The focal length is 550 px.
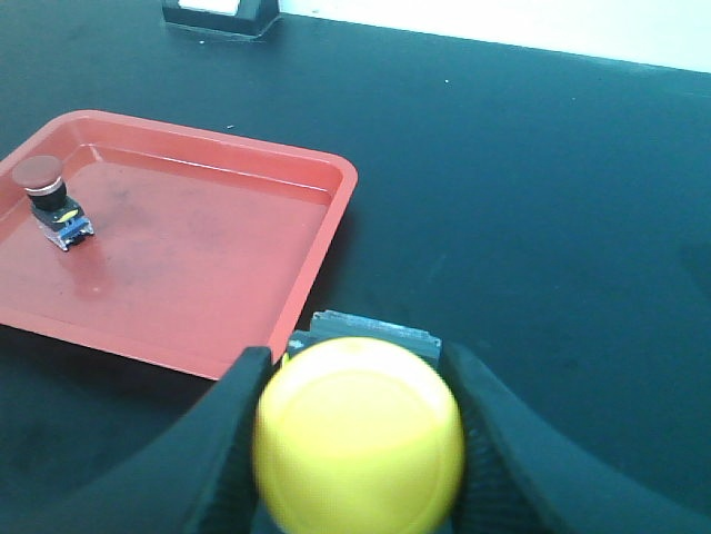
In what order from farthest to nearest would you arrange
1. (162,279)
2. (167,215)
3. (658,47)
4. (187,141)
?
(658,47) > (187,141) > (167,215) > (162,279)

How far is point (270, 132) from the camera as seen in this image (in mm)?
624

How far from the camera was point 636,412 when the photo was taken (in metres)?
0.391

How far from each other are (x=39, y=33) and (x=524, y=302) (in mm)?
759

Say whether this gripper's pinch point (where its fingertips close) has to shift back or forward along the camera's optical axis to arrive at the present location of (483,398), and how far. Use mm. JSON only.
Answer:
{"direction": "back", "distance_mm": 31}

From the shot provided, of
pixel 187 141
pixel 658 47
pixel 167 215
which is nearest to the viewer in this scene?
pixel 167 215

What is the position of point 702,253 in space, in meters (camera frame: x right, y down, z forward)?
(0.315, 0.003, 0.503)

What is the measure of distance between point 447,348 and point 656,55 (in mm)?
787

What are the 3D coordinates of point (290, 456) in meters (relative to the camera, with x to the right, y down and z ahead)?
(-0.009, 0.029, 0.076)

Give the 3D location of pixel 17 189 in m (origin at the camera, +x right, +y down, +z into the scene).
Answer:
(-0.321, -0.057, 0.526)

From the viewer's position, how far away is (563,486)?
6.7 cm

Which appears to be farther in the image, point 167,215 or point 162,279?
point 167,215

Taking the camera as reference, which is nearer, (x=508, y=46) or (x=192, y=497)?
(x=192, y=497)

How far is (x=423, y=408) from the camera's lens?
0.090 meters

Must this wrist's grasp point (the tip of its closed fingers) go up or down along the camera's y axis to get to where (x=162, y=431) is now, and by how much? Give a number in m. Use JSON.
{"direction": "down", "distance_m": 0.093}

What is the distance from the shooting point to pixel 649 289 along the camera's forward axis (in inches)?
18.57

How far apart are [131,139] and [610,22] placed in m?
0.618

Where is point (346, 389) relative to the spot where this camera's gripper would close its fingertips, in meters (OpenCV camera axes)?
(-0.002, -0.005, -0.023)

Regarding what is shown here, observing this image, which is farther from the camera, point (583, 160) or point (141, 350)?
point (583, 160)

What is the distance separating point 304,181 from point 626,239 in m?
0.310

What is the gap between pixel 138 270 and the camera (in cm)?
47.0

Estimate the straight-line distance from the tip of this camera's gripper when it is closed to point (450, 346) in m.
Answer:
0.023

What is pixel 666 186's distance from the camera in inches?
22.43

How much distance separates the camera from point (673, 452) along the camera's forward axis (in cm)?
37.1

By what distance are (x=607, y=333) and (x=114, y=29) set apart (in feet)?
2.484

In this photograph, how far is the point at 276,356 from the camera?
1.254 feet

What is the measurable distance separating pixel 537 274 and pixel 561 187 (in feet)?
0.427
